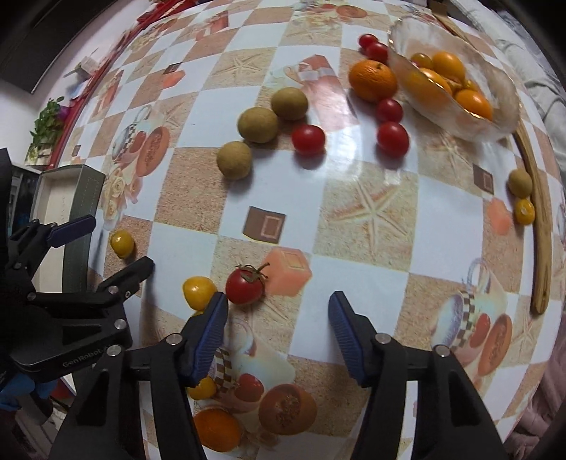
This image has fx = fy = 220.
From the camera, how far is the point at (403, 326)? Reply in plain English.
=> About 112 mm from the camera.
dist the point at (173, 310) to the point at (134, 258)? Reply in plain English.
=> approx 60 mm
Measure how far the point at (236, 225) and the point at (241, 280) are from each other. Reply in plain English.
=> Approximately 41 mm.
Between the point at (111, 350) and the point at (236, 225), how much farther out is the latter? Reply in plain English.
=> I'd say 84 mm.
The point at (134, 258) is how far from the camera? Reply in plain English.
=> I'd estimate 158 mm.
